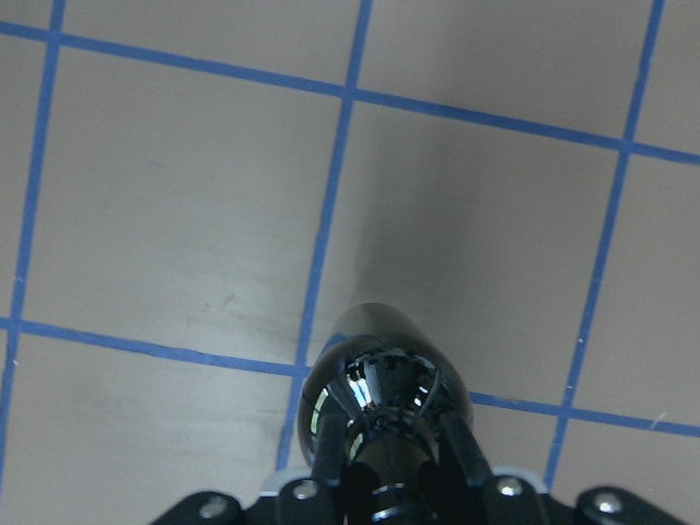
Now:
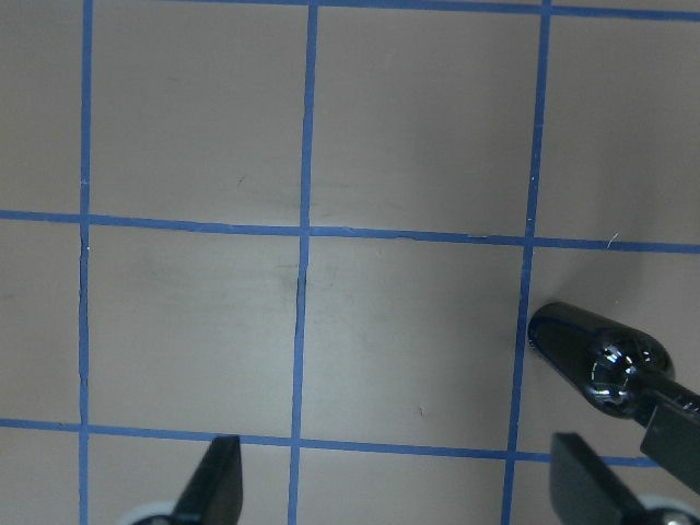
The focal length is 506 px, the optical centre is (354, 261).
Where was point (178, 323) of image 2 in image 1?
[124, 466]
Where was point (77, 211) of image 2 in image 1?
[6, 314]
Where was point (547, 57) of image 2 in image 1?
[618, 202]
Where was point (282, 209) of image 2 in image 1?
[275, 342]
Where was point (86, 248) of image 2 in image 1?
[13, 362]
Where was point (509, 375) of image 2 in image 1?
out of view
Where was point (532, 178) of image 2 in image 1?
[579, 340]
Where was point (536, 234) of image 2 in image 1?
[574, 404]
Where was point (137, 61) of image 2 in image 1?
[107, 132]
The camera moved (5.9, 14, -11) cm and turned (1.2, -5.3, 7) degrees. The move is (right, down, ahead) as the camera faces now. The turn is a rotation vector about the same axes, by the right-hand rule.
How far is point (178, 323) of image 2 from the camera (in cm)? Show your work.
Match in image 1: (124, 466)
Lens distortion: small
With the camera's turn undone = (124, 466) rotated by (-1.2, 5.3, -7) degrees = (203, 494)
Disparity in y = 494 - 323 = 171 px
Pixels from centre = 494 - 261 = 233 px
Depth = (focal length * move down - pixels from centre * move ahead) / disparity = (506 * 14 - 233 * (-11)) / 171 = (7084 - (-2563)) / 171 = 9647 / 171 = 56.4 cm
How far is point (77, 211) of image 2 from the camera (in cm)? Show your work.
Match in image 1: (6, 314)
Lens distortion: small
With the camera's turn undone = (6, 314) rotated by (-1.2, 5.3, -7) degrees = (79, 359)
Disparity in y = 359 - 211 = 148 px
Pixels from centre = 359 - 261 = 98 px
Depth = (focal length * move down - pixels from centre * move ahead) / disparity = (506 * 14 - 98 * (-11)) / 148 = (7084 - (-1078)) / 148 = 8162 / 148 = 55.1 cm
